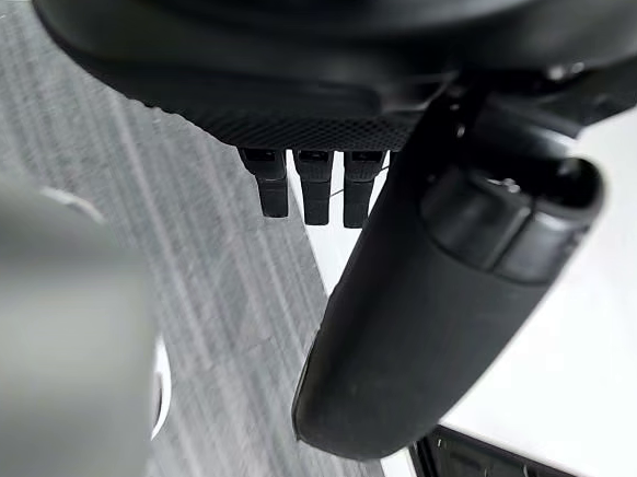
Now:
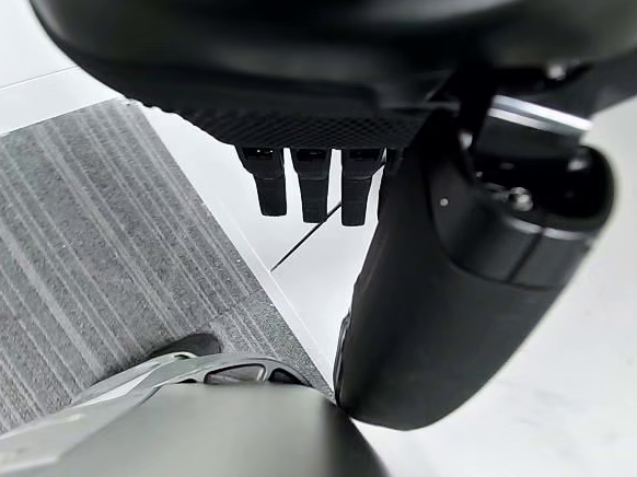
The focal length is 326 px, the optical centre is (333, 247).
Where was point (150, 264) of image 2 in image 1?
[221, 163]
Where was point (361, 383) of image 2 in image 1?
on the gripper
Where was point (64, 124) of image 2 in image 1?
hidden
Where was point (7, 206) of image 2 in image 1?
hidden
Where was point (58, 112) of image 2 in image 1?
hidden
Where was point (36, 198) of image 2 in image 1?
hidden
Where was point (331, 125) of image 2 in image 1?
on the gripper
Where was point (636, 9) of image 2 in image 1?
on the gripper
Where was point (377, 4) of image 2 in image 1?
on the gripper
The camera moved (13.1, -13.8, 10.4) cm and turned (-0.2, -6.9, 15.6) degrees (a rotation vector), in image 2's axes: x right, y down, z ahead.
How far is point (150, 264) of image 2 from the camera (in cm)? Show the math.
In image 1: (221, 163)
Lens distortion: small
With the camera's turn undone = (221, 163) rotated by (0.2, 6.9, -15.6) degrees = (245, 192)
Shift in x = 245 - 150 = 95 px
Pixels from centre = 245 - 333 = -88 px
Depth = (focal length × move right - pixels from centre × move ahead) / shift = (326 × 13.1 - (-88) × 10.4) / 95 = (4270.6 - (-915.2)) / 95 = 5185.8 / 95 = 54.6 cm
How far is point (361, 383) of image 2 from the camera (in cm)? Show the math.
In image 1: it moves with the camera, so can't triangulate
Depth ≈ 7.2 cm
